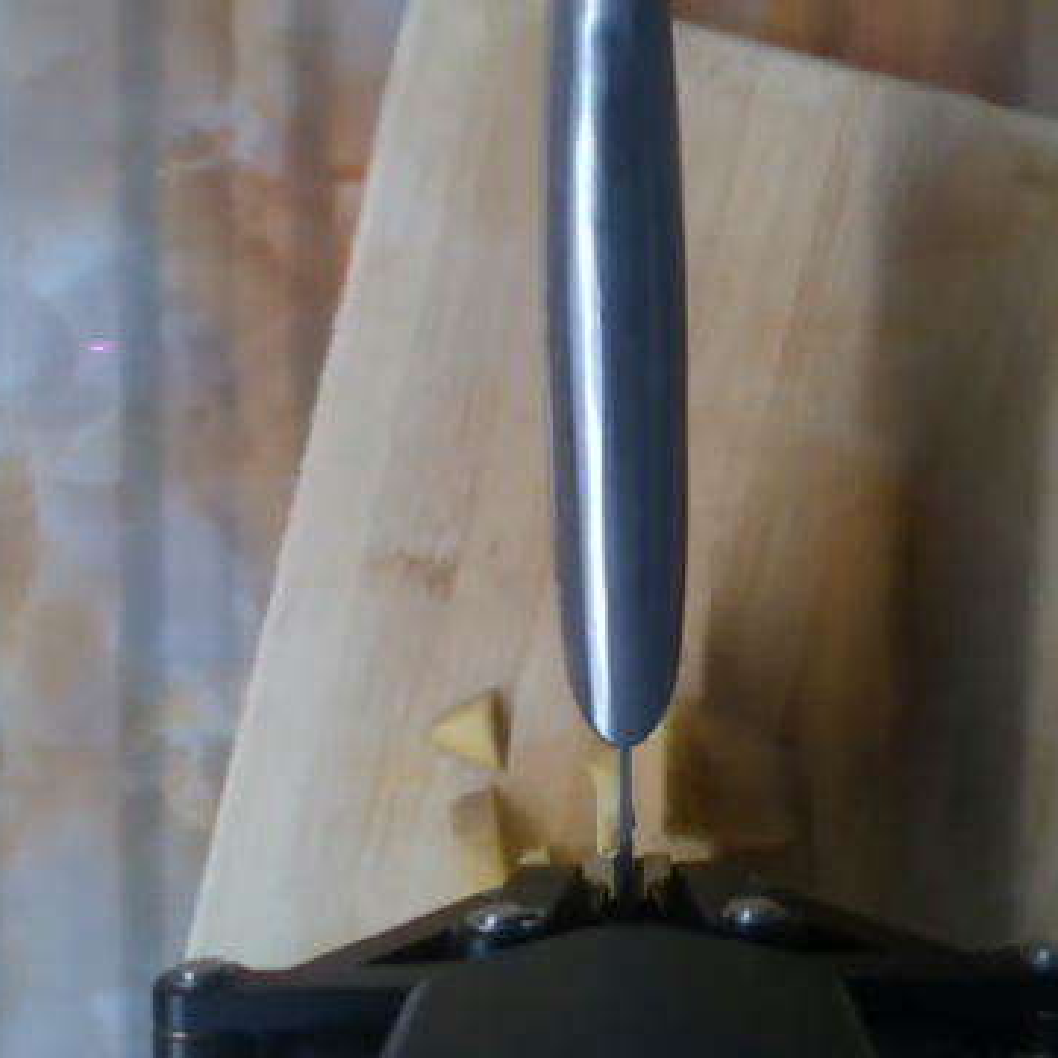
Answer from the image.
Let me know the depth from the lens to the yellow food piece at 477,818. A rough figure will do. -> Depth: 12 inches.
